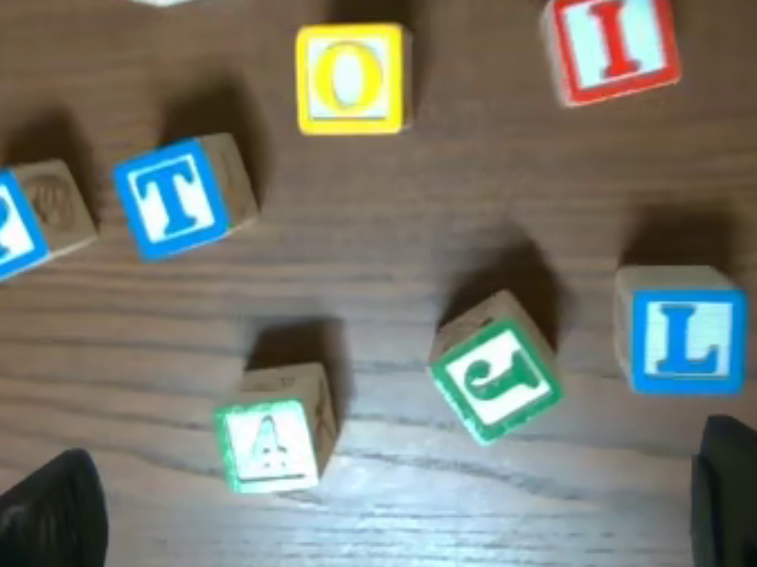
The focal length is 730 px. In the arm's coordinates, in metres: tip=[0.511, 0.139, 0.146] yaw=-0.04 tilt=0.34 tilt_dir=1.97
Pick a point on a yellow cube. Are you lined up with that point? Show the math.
Yellow cube: at (348, 52)
Spot straight below the gripper: (446, 281)
Gap right in the picture ≈ -0.027 m
Gap up in the picture ≈ 0.070 m
Picture right, in the arm's axes = (cos(yaw), sin(yaw)) = (cos(-0.04), sin(-0.04)) = (0.999, -0.040)
Picture up, in the arm's axes = (-sin(yaw), cos(yaw)) = (0.040, 0.999)
Move = gap right × picture right + gap up × picture up = -0.027 × (0.999, -0.040) + 0.070 × (0.040, 0.999) = (-0.024, 0.071) m
Target = tip + move = (0.511, 0.139) + (-0.024, 0.071) = (0.487, 0.210) m
Length of the move = √((-0.024)² + 0.071²) = 0.075 m
Lined up (within 0.02 m)? 0.075 ≥ 0.02, so no
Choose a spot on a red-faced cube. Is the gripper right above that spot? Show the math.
Red-faced cube: at (607, 25)
Spot straight below the gripper: (446, 281)
Gap right in the picture ≈ 0.042 m
Gap up in the picture ≈ 0.077 m
Picture right, in the arm's axes = (cos(yaw), sin(yaw)) = (cos(-0.04), sin(-0.04)) = (0.999, -0.040)
Picture up, in the arm's axes = (-sin(yaw), cos(yaw)) = (0.040, 0.999)
Move = gap right × picture right + gap up × picture up = 0.042 × (0.999, -0.040) + 0.077 × (0.040, 0.999) = (0.045, 0.075) m
Target = tip + move = (0.511, 0.139) + (0.045, 0.075) = (0.556, 0.214) m
Length of the move = √(0.045² + 0.075²) = 0.087 m
Lined up (within 0.02 m)? 0.087 ≥ 0.02, so no
